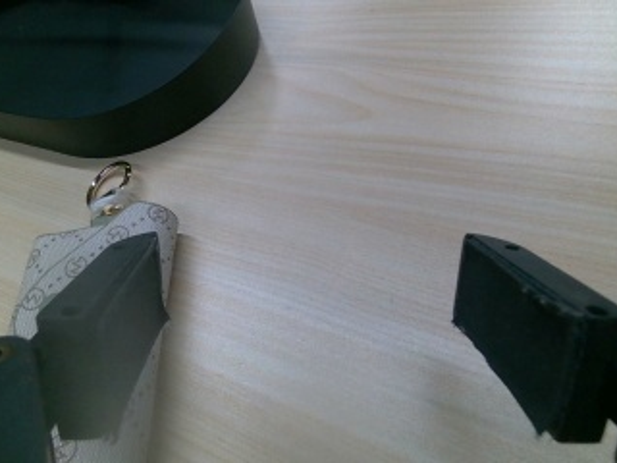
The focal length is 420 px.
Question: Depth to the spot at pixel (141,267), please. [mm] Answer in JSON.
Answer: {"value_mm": 84}

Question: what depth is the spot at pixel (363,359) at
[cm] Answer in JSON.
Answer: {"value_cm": 14.2}

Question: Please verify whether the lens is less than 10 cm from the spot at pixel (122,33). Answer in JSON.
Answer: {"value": false}

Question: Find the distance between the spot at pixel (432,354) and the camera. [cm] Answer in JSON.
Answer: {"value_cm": 13.9}

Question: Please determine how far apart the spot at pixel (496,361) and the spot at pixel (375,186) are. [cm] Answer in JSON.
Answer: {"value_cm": 10.1}

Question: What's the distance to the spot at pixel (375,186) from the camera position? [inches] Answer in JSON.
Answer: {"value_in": 7.0}

